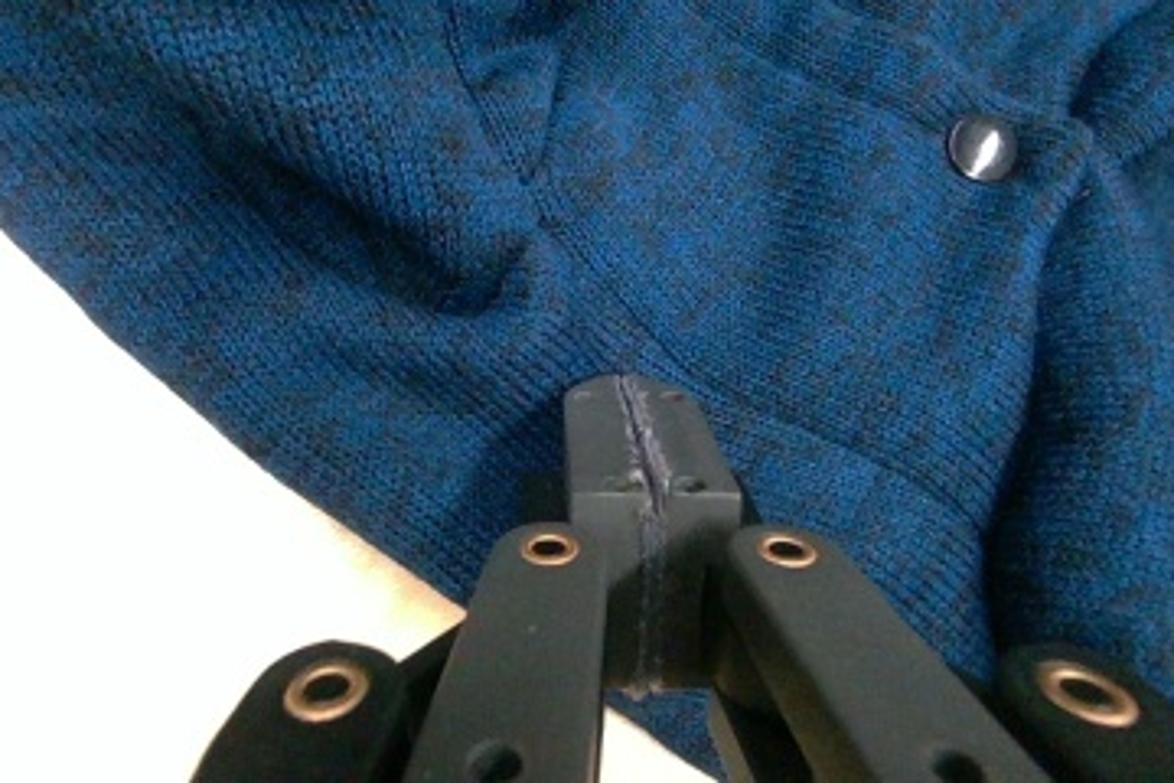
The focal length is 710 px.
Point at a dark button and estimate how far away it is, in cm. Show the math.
Pixel: (983, 148)
Edges: (981, 115), (981, 181)
Apparent size = 181 − 115 = 66 px
True size ≈ 1.3 cm
Depth = focal length × true size / apparent size = 710 × 1.3 / 66 = 14.0 cm
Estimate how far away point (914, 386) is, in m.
0.123
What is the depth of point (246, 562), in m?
0.107
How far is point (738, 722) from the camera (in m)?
0.069
